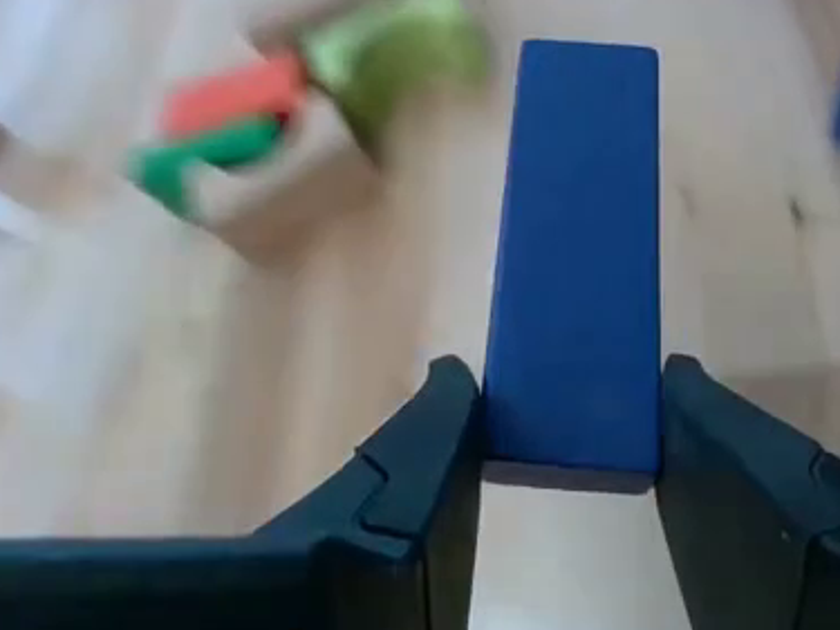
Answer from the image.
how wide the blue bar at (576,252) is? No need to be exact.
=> 2 cm
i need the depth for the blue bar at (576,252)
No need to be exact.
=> 11 cm
